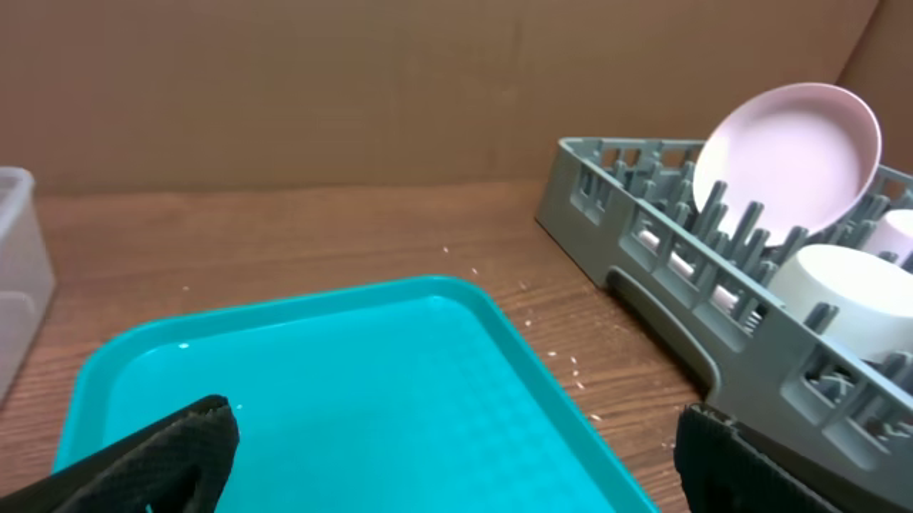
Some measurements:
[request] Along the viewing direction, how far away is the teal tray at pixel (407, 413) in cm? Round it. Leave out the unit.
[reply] 32
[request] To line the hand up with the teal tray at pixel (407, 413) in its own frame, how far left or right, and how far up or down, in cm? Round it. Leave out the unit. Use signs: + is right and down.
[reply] (-3, 16)
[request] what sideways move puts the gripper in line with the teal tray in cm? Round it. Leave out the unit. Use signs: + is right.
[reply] -3
